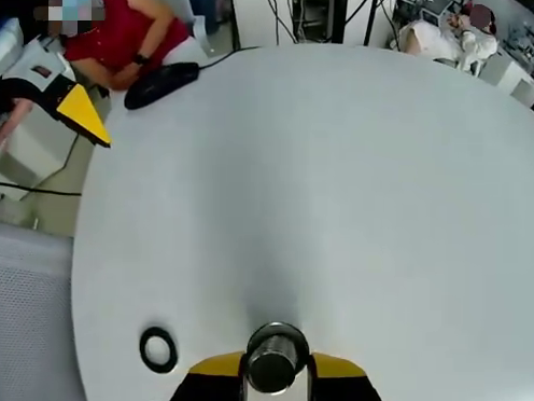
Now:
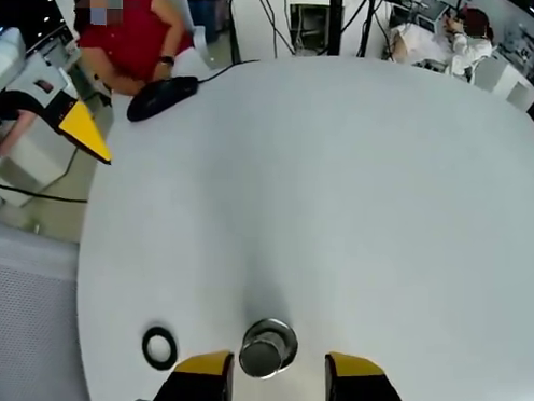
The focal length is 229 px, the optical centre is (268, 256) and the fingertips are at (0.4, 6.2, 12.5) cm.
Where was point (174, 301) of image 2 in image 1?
[173, 299]
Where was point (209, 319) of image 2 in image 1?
[210, 320]
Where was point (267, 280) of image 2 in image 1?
[272, 278]
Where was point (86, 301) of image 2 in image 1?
[80, 297]
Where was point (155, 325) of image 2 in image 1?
[153, 325]
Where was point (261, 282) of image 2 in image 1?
[265, 281]
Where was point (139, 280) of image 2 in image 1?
[135, 276]
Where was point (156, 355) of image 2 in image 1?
[155, 357]
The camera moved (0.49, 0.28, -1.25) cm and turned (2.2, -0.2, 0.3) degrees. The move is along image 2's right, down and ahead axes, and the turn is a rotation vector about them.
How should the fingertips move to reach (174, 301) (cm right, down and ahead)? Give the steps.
Match in image 1: (173, 299)
Lens distortion: small
Corrected for the turn = (173, 299) rotated by (-2.2, 0.2, -0.3) degrees = (173, 309)
Disparity in y = 309 − 301 = 8 px, too small to triangulate
Depth by eye ≈ 16.9 cm
Right of the camera ≈ -7.5 cm
Down from the camera ≈ 3.6 cm
From the fingertips = (right, down, depth) − fingertips = (-7.5, 3.6, 16.9) − (0.4, 6.2, 12.5) = (-7.9, -2.6, 4.4) cm
Would the fingertips close on that exact spot? no
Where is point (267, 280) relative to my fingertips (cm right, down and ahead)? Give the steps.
Match in image 1: (272, 278)
Lens distortion: small
Corrected for the turn = (272, 278) rotated by (-2.2, 0.2, -0.3) degrees = (273, 287)
Disparity in y = 287 − 280 = 7 px, too small to triangulate
Depth by eye ≈ 16.7 cm
Right of the camera = (x − centre x) × depth ÷ focal length = (267 − 268) × 16.7 ÷ 229 = -0.1 cm
Down from the camera = (y − centre y) × depth ÷ focal length = (280 − 256) × 16.7 ÷ 229 = 1.8 cm
From the fingertips = (right, down, depth) − fingertips = (-0.1, 1.8, 16.7) − (0.4, 6.2, 12.5) = (-0.5, -4.4, 4.2) cm
Would the fingertips close on that exact spot? no
